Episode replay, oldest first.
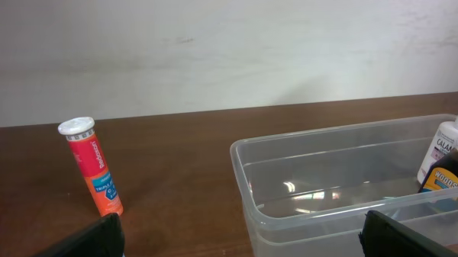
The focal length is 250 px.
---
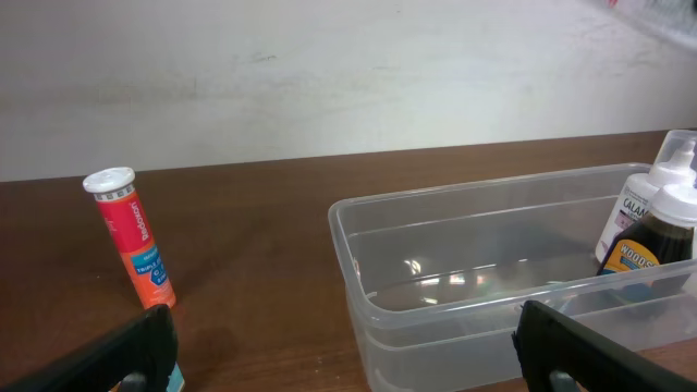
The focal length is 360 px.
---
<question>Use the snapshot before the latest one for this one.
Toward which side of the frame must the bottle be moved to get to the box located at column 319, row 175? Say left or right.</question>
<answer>Right</answer>
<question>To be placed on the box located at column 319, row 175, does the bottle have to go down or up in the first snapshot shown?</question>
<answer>Down</answer>
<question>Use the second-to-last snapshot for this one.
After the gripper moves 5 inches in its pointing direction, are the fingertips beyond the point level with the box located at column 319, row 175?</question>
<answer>No</answer>
